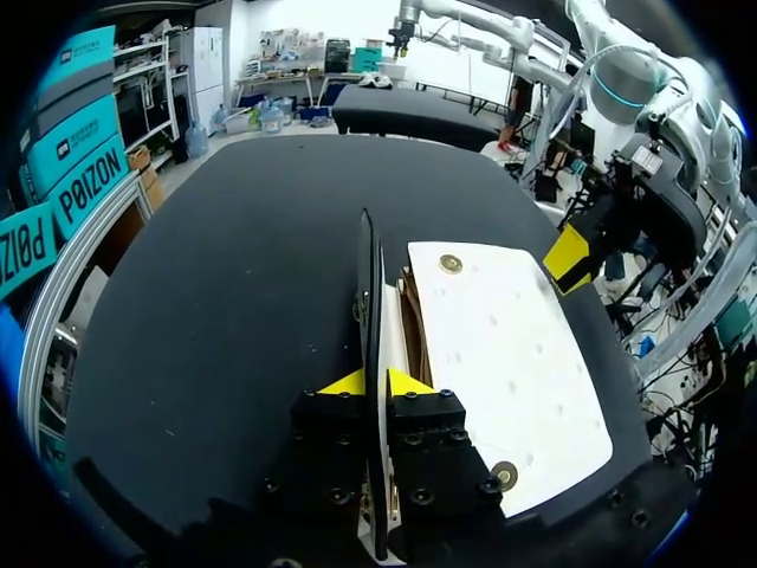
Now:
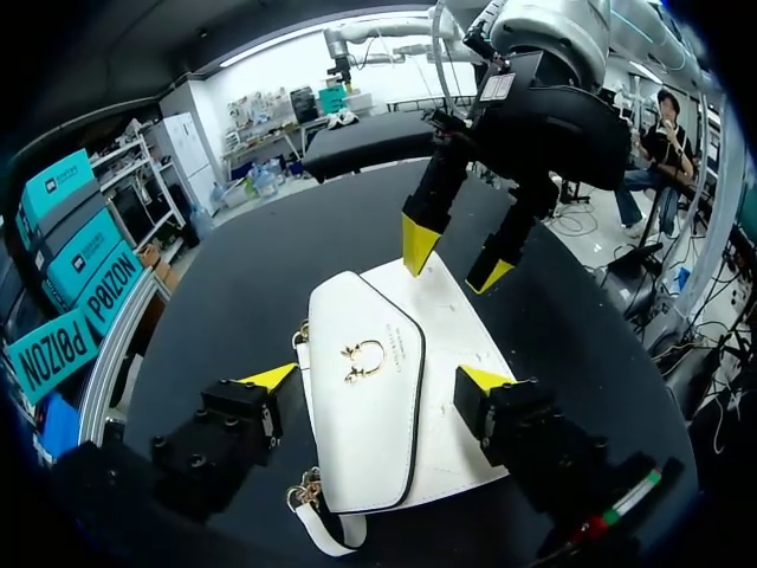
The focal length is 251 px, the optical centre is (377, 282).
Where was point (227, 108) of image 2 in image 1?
[260, 35]
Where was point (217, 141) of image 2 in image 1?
[237, 64]
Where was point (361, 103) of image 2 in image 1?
[393, 72]
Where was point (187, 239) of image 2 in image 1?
[175, 154]
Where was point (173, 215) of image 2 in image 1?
[169, 126]
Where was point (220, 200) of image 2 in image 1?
[221, 123]
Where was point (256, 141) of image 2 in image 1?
[276, 75]
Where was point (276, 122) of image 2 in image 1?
[302, 63]
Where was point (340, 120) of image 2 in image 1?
[374, 81]
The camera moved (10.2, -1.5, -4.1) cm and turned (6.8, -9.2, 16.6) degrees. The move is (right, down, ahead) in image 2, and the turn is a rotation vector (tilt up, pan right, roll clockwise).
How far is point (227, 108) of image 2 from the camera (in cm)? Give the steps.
Match in image 1: (260, 35)
Lens distortion: too large to triangulate
Depth by eye: about 306.0 cm
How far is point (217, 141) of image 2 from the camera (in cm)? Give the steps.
Match in image 1: (237, 64)
Lens distortion: too large to triangulate
Depth by eye: about 325.0 cm
